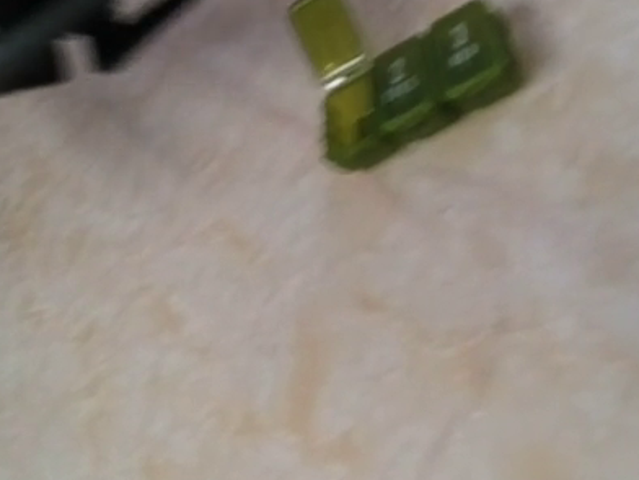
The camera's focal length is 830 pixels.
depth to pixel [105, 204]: 50cm
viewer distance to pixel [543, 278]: 28cm
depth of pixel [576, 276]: 27cm
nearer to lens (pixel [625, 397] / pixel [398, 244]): pixel [625, 397]
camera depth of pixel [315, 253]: 36cm
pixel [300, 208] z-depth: 38cm
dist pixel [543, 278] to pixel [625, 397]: 5cm
